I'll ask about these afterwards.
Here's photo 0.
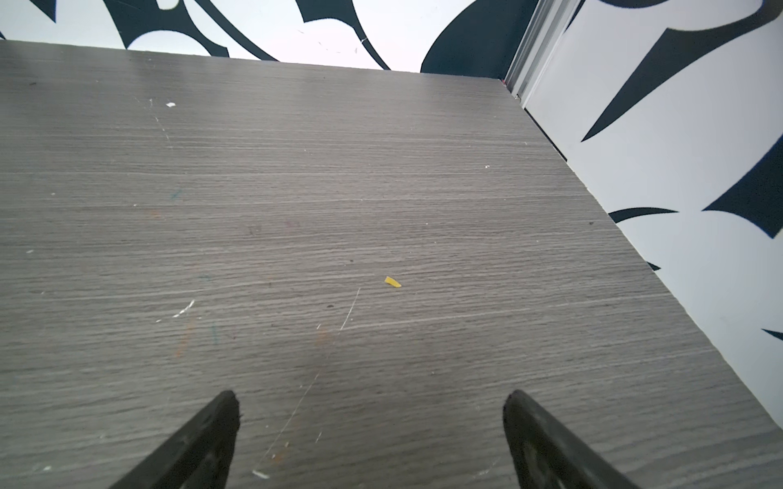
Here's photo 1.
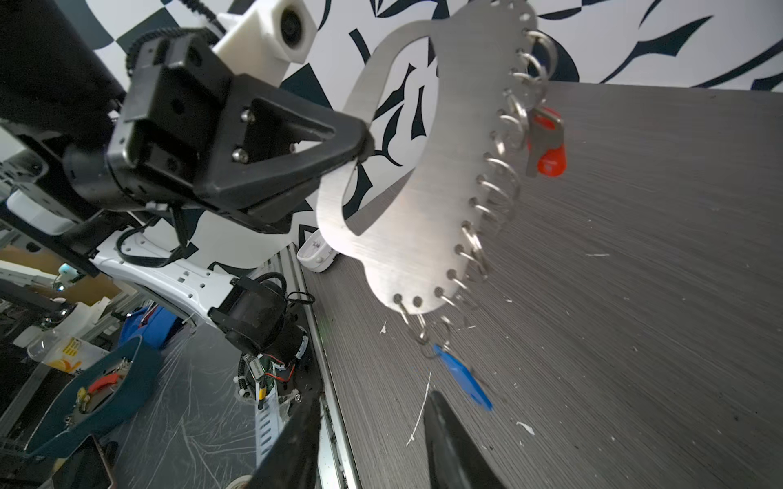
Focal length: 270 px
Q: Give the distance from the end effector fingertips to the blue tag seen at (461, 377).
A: Something like 24.8 cm.
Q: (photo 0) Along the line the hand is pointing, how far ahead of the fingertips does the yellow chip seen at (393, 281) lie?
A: Something like 9.1 cm.
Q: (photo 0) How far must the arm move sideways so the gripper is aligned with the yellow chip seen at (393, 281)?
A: About 1.5 cm to the right, I think.
